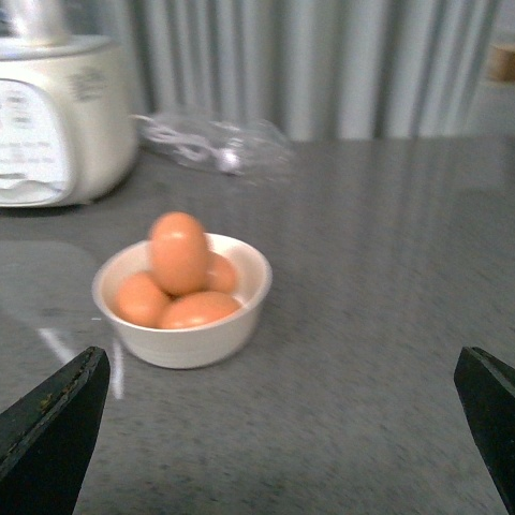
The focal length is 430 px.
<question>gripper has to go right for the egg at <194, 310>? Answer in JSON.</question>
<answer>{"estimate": false}</answer>
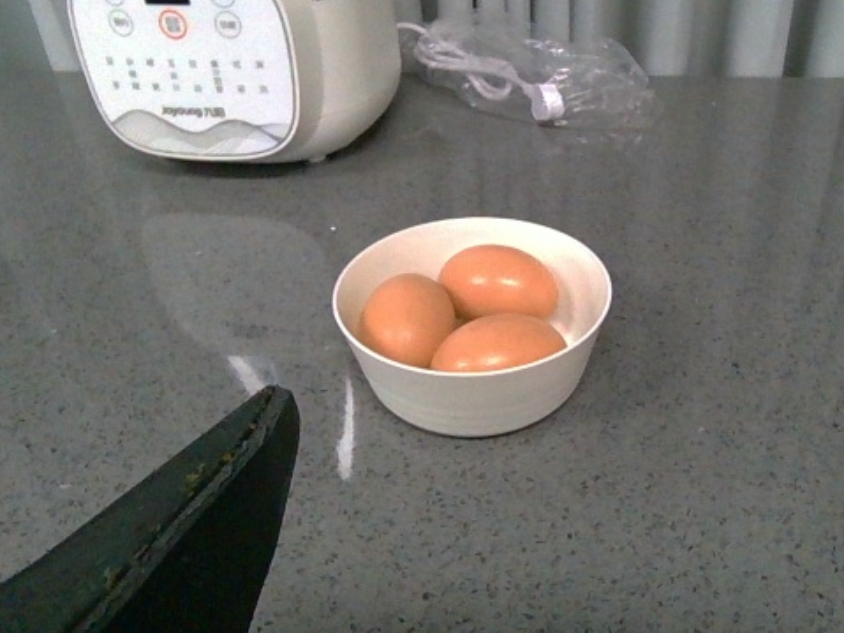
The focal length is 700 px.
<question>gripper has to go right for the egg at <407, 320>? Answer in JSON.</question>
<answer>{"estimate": false}</answer>
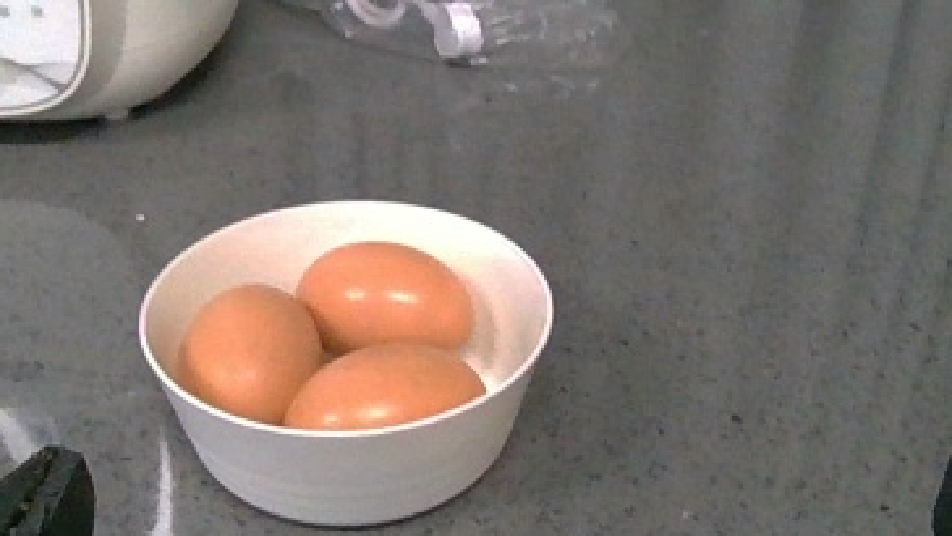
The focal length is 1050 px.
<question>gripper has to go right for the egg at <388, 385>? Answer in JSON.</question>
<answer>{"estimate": false}</answer>
